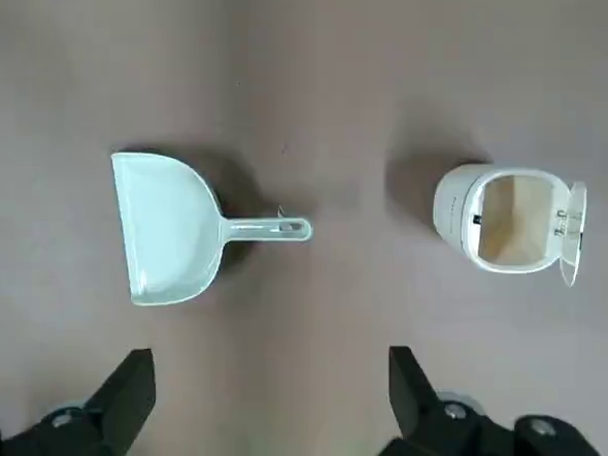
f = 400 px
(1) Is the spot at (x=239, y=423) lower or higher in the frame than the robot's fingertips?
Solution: Lower
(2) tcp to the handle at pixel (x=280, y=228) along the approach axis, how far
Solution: About 40.2 cm
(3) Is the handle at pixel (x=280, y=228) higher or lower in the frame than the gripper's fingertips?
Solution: Higher
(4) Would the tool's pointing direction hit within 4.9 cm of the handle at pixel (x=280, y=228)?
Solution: Yes
